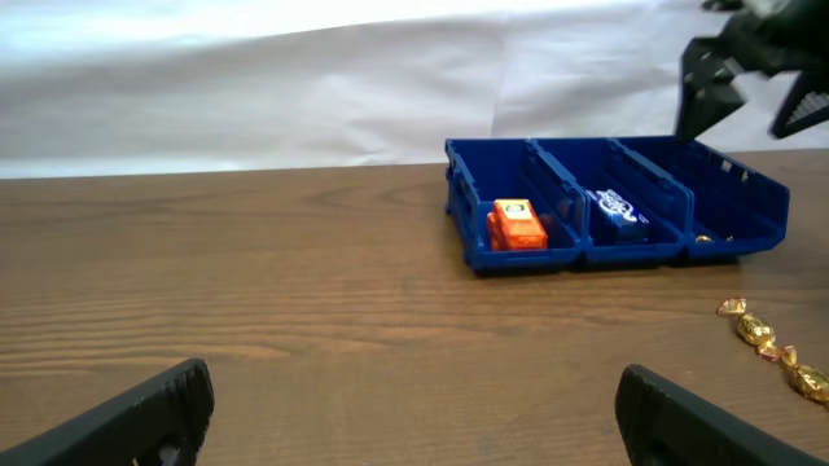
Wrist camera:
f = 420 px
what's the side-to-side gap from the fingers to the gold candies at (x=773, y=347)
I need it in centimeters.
right: 27.0
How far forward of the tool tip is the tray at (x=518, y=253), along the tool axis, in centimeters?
26.3
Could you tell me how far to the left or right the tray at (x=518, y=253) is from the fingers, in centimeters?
right: 8.4
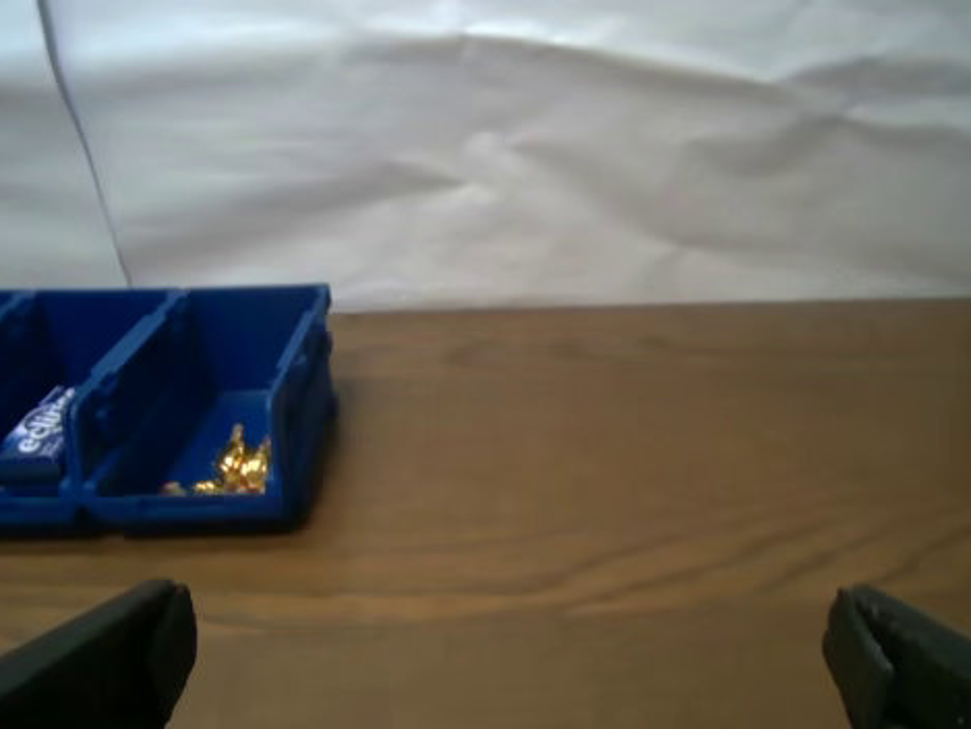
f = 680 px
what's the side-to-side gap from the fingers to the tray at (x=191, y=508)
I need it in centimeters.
left: 16.7
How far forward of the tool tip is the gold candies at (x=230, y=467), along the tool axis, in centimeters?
24.4
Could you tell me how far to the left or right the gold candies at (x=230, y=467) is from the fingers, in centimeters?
left: 17.1
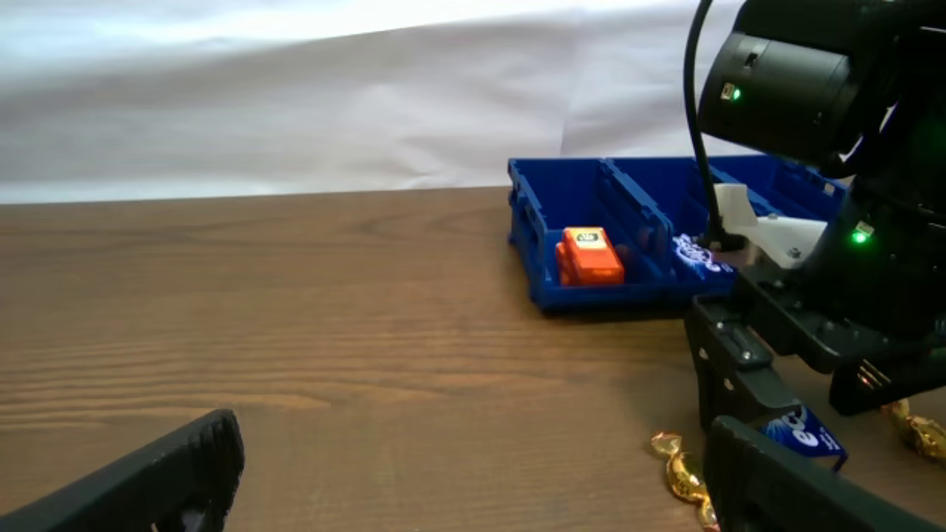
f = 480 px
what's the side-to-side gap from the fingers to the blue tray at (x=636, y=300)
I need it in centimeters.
right: 12.2
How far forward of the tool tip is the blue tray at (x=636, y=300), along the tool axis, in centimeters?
27.0
